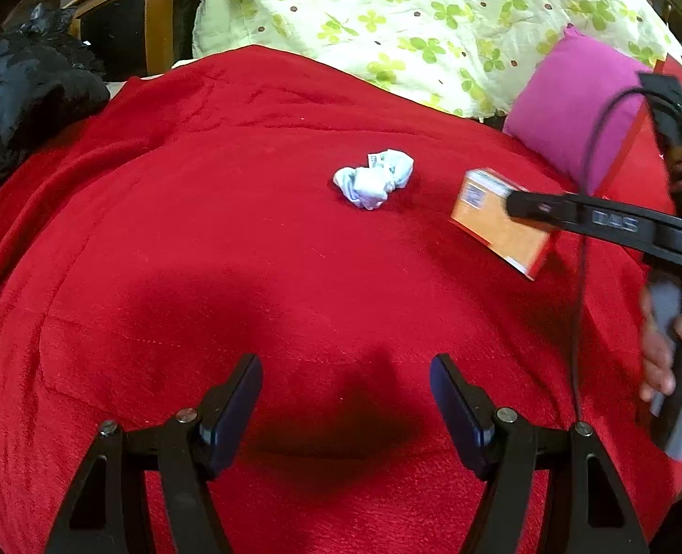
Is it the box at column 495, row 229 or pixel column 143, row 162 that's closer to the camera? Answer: Of the box at column 495, row 229 and pixel column 143, row 162, nearest the camera position is the box at column 495, row 229.
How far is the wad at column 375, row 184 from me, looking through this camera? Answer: The camera is separated from the wad at column 375, row 184 by 213 millimeters.
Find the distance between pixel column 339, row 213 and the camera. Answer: Pixel column 339, row 213 has a depth from the camera of 227 millimeters.
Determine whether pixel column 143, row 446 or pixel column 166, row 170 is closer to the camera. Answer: Between pixel column 143, row 446 and pixel column 166, row 170, the one more in the foreground is pixel column 143, row 446.
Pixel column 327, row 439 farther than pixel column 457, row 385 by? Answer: The depth offset of pixel column 327, row 439 relative to pixel column 457, row 385 is 31 millimeters.
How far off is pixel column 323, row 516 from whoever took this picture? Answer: The image puts pixel column 323, row 516 at a depth of 94 millimeters.
